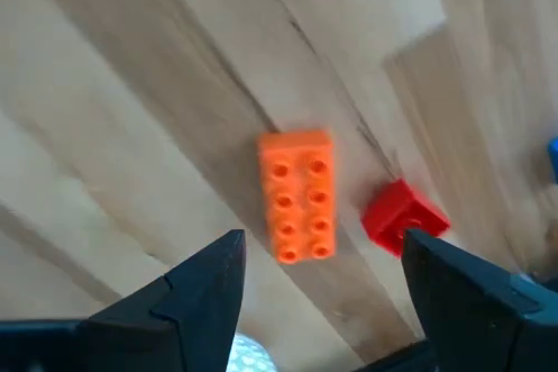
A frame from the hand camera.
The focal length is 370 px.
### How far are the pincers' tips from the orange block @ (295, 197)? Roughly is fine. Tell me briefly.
Distance from the fingertips to the orange block @ (295, 197): 0.06 meters.

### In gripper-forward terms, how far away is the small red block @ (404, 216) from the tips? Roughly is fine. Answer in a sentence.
Measured along the approach axis, the fingertips are short of the small red block @ (404, 216) by 0.07 meters.

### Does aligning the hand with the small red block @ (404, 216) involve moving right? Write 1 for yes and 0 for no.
1

